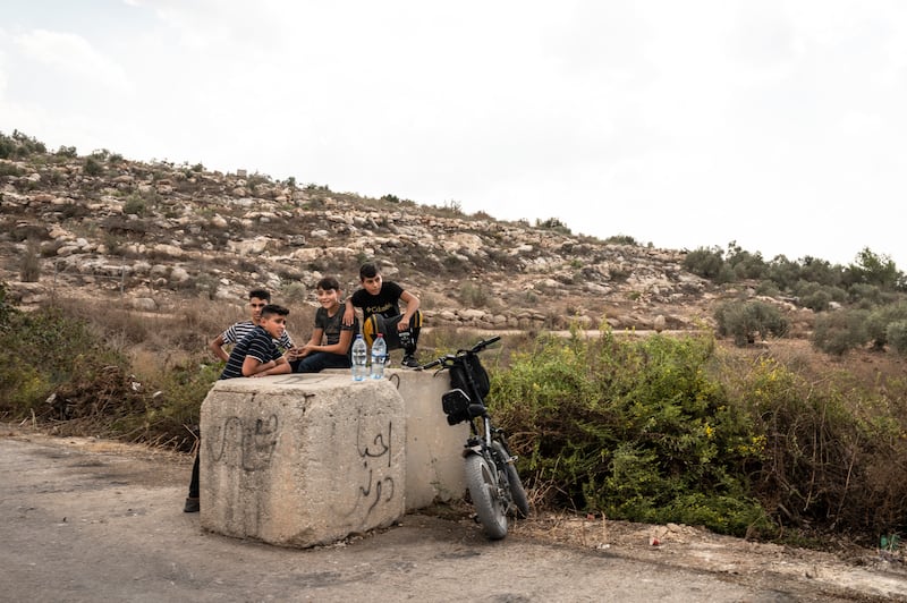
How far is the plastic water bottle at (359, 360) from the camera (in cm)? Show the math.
Edge pixels: (360, 334), (359, 381)
Actual size ≈ 35.6 cm
Apparent size = sqrt((360 - 359)^2 + (381 - 334)^2) = 47 px
Focal length ≈ 760 px
Depth = focal length * actual size / apparent size = 760 * 35.6 / 47 = 575.7 cm
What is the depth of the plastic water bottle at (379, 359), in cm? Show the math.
Edge pixels: (380, 333), (379, 379)
Actual size ≈ 35.6 cm
Apparent size = sqrt((380 - 379)^2 + (379 - 333)^2) = 46 px
Depth = focal length * actual size / apparent size = 760 * 35.6 / 46 = 588.2 cm
